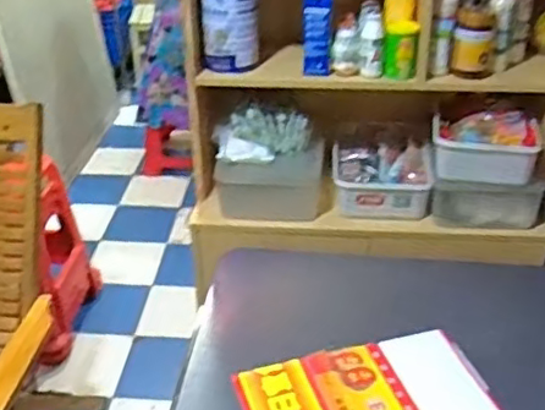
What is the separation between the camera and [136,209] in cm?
271.1

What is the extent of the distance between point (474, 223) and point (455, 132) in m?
0.23

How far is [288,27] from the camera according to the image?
5.538 ft

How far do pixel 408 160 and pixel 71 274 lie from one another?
1.03m

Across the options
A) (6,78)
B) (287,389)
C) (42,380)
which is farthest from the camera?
(6,78)

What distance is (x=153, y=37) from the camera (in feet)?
9.03

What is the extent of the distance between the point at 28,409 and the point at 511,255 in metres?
1.12

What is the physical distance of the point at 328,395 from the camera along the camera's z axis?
912 millimetres

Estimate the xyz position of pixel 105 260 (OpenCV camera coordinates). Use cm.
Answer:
(-59.0, 19.4, 248.6)

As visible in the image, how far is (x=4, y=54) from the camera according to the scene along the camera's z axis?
246.8cm

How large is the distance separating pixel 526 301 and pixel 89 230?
1896 millimetres

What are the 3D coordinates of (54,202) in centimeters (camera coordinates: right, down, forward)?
(-61.2, -0.7, 196.7)

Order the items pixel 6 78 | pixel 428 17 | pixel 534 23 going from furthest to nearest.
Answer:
pixel 6 78, pixel 534 23, pixel 428 17

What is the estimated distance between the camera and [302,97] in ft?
5.60

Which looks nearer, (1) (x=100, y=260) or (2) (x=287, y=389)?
(2) (x=287, y=389)

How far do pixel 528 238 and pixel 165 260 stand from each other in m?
1.32

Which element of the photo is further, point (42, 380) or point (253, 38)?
point (42, 380)

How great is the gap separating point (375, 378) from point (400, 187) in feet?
2.42

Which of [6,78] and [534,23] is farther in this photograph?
[6,78]

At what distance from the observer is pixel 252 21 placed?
1.54m

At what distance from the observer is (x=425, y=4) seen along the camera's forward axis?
146.4 cm

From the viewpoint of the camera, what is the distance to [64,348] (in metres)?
2.01

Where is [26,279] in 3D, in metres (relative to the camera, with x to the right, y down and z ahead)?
(-0.551, 0.167, 1.573)
